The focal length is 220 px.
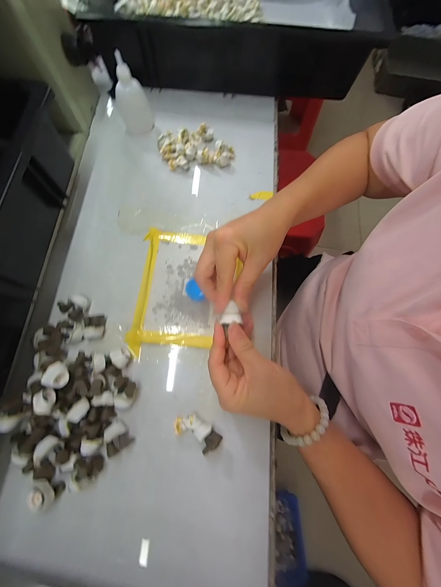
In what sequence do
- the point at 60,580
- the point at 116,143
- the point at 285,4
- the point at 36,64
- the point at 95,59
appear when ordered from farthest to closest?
the point at 285,4, the point at 95,59, the point at 116,143, the point at 36,64, the point at 60,580

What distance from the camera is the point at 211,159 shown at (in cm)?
33.2

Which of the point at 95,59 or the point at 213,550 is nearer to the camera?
the point at 213,550

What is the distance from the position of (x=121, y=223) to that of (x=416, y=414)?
0.374m

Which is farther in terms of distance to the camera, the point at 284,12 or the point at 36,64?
the point at 284,12

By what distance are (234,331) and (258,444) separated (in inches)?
5.30

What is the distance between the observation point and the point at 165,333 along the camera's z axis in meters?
0.266

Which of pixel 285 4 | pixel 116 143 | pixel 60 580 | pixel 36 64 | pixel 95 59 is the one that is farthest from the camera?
pixel 285 4

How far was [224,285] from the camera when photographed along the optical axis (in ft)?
0.691

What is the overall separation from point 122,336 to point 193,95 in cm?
42.7

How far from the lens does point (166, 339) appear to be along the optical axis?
0.265 m

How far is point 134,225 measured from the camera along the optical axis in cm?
30.7

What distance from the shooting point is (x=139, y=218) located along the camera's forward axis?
31.0 centimetres

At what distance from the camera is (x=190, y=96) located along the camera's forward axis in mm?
380

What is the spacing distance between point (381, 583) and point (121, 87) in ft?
2.028

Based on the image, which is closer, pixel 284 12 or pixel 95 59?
pixel 95 59

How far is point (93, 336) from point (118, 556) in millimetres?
214

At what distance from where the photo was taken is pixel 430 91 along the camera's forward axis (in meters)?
1.569

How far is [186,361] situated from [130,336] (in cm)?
7.4

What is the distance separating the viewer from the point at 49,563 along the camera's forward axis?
204 millimetres

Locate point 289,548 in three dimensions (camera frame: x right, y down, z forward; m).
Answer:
(0.240, 0.914, 0.843)

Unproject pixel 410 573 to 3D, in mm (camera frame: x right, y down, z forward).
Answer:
(168, 250, 215)

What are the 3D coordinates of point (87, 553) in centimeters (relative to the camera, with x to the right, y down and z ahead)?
(-12.9, 24.9, 21.8)
